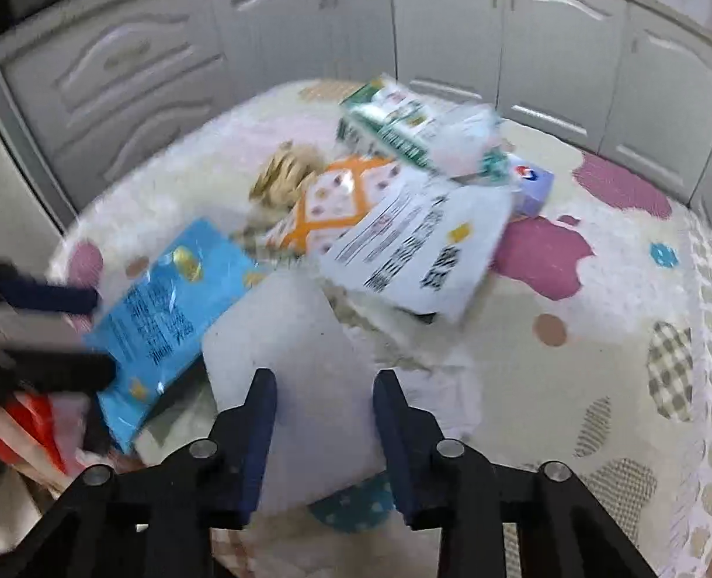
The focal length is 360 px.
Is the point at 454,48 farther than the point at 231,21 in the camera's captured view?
Yes

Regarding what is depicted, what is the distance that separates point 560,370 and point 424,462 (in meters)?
0.121

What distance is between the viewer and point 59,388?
3.75 inches

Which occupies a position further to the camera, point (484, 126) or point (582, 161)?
point (582, 161)

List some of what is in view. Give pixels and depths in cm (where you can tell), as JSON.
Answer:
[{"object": "red-white bag", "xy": [17, 430]}, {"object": "small tissue pack", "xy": [531, 182], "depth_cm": 22.6}, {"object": "flat white packet", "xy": [292, 343], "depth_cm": 11.4}]

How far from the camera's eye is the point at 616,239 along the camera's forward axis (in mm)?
213

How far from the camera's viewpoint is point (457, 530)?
0.054m

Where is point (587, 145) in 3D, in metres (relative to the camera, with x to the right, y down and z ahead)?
(0.935, -0.560, 1.132)

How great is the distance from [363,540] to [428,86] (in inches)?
63.22

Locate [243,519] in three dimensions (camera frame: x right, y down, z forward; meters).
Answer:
(-0.022, 0.047, 0.060)

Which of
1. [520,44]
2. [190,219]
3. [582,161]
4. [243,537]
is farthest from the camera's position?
[520,44]

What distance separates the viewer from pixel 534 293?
7.47 inches

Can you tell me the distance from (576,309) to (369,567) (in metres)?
0.169

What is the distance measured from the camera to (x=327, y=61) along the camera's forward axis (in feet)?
3.260

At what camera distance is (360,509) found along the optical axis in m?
0.127

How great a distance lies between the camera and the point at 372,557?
114 mm

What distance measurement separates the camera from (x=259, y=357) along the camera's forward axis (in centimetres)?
11.8

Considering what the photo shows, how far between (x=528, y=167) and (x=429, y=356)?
0.166 metres
